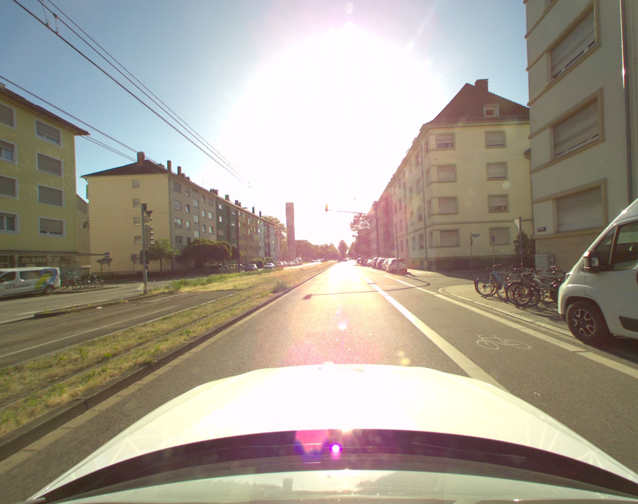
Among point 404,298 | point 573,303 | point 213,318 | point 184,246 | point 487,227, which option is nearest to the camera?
point 573,303

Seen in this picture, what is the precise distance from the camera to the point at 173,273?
4082 centimetres

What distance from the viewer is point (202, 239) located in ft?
154

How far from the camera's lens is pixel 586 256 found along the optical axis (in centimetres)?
425

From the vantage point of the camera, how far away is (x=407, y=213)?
3765cm

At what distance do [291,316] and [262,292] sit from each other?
20.5 ft

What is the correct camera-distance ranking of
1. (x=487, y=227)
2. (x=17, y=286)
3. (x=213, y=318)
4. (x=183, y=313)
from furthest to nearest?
(x=487, y=227) → (x=17, y=286) → (x=183, y=313) → (x=213, y=318)

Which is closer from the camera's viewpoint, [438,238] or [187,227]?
[438,238]

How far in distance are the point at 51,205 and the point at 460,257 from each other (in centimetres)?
3642

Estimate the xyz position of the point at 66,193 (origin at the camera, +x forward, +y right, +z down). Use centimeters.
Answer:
(2890, -2391, -552)

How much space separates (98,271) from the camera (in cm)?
4542

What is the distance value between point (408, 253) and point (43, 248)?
3851 cm

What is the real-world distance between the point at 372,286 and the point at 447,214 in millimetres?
15850

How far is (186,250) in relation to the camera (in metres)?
44.6

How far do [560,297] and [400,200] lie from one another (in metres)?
39.7

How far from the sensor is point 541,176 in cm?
1196

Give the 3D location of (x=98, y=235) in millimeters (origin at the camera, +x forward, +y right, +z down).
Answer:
(45482, -33143, -2369)

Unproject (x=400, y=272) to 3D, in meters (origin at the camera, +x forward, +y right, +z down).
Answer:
(26.39, 7.79, 1.93)

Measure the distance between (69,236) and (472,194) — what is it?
3879 centimetres

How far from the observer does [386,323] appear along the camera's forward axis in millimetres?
6456

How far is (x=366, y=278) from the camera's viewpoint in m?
21.5

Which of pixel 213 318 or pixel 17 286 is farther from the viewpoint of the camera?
pixel 17 286

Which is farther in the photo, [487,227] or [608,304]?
[487,227]
